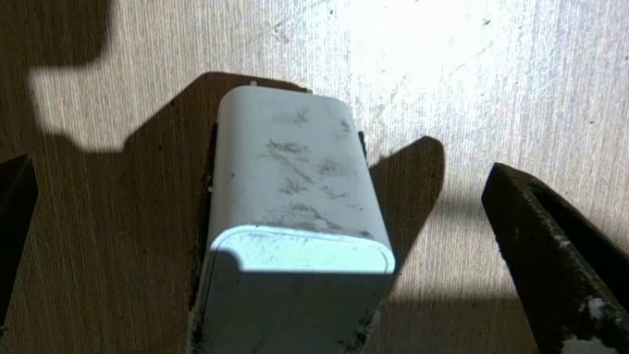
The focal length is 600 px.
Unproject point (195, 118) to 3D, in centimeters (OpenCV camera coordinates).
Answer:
(-2.8, -1.4, 13.8)

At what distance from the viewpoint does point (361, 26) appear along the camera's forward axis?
13.8cm

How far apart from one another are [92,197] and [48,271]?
0.024 m

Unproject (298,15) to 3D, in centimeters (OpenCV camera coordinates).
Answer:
(-0.4, -3.5, 13.5)

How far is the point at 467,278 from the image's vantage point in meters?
0.167

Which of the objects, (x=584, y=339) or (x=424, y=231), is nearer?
(x=584, y=339)

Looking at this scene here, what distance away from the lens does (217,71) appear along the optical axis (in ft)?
0.444

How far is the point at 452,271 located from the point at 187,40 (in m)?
0.091

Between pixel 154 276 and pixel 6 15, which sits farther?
pixel 154 276

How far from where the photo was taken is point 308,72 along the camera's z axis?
0.139 m

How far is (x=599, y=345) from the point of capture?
0.099 m

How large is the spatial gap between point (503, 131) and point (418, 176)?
0.072 ft

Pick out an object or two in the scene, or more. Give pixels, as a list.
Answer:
- white adapter [289,253]

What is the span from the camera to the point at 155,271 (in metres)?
0.149

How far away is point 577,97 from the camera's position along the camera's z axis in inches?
6.05

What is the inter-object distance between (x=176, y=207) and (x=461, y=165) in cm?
7.0

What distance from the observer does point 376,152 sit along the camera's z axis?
0.489 feet

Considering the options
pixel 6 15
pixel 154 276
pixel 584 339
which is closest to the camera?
pixel 584 339
